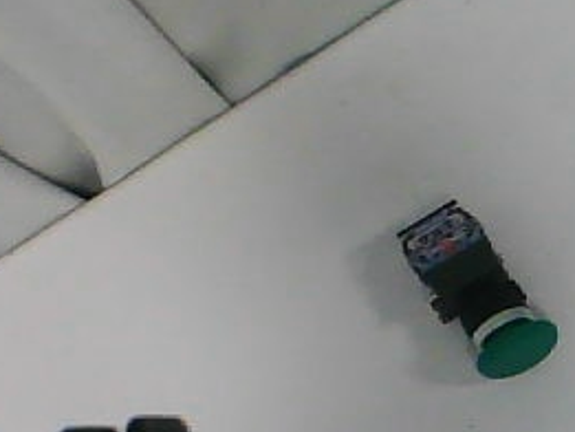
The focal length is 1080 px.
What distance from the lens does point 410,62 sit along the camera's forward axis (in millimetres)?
578

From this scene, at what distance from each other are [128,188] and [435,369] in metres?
0.200

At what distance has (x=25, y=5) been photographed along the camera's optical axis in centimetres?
43.1

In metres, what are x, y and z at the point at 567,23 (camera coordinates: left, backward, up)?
(-0.139, -0.564, 0.097)

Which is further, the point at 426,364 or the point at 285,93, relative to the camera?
the point at 285,93

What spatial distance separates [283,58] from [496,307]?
0.194 metres

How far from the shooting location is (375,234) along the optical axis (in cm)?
55.4

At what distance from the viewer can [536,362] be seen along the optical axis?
1.663 feet

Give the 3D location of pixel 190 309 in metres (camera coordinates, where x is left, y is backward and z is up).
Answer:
(0.051, -0.573, -0.050)

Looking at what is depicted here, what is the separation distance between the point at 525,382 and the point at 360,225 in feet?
0.360

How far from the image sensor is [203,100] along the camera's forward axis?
59.0 centimetres

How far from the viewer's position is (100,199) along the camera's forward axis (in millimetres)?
613

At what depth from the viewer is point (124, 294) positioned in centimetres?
58.8

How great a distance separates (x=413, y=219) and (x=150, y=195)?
0.486 ft

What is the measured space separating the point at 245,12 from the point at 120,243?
14.9 centimetres

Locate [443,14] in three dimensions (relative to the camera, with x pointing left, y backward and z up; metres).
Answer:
(-0.082, -0.583, 0.107)

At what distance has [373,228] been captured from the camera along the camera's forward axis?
556mm

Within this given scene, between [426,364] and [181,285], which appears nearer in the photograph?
[426,364]

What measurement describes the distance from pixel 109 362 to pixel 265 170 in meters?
0.133

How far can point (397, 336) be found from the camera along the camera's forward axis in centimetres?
53.4
